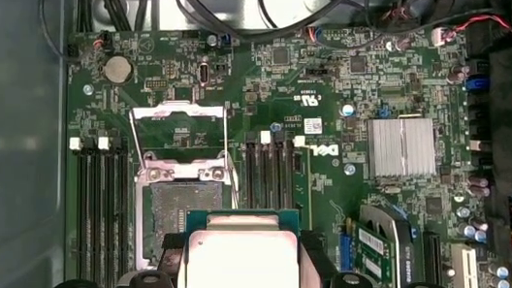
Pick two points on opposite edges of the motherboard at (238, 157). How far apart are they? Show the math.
Actual span ≈ 29.6 cm
Edge pixels: (68, 147), (475, 173)
Apparent span = √((475 − 68)² + (173 − 147)²) = 408 px
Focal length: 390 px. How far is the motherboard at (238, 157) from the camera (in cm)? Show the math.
Depth = focal length × actual span / apparent span = 390 × 29.6 / 408 = 28.3 cm
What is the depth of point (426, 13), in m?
0.293
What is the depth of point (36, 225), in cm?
24.5
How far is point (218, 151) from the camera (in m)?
0.286
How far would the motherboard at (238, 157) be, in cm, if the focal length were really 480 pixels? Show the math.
Depth = focal length × actual span / apparent span = 480 × 29.6 / 408 = 34.8 cm
